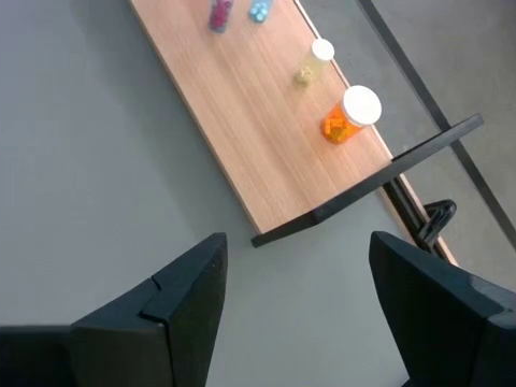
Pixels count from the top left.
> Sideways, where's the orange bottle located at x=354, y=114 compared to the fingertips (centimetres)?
right by 7.3 cm
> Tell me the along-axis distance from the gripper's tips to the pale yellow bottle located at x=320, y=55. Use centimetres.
30.6 cm
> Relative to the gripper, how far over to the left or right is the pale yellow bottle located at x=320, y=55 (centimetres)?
right by 4.1 cm
